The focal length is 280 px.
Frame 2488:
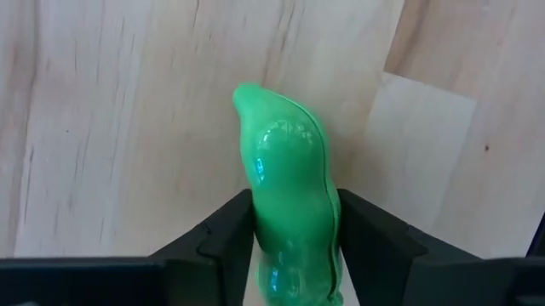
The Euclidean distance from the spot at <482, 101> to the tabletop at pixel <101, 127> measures 14.8 centimeters.
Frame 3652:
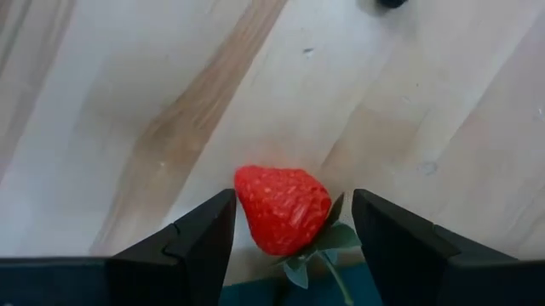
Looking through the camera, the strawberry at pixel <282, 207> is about 9.1 centimeters away.
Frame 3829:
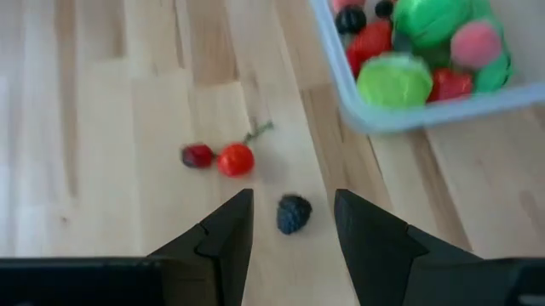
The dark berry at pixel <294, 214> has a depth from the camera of 17.5 centimeters.
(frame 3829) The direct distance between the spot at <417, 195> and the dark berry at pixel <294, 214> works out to 9.3 centimeters.
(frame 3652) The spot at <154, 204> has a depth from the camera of 10.6 centimeters.
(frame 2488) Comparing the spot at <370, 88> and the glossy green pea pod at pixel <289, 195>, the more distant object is the spot at <370, 88>.
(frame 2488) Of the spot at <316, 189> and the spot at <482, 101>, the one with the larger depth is the spot at <482, 101>.
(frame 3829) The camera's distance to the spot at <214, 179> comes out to 20.5 centimeters.
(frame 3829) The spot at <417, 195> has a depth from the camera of 19.7 centimeters.
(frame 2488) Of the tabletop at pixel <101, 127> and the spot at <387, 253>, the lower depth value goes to the spot at <387, 253>.
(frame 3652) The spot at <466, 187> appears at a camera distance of 12.4 centimeters.
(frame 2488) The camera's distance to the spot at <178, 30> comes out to 9.6 centimeters.
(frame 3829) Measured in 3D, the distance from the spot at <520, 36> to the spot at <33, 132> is 40.6 centimeters.
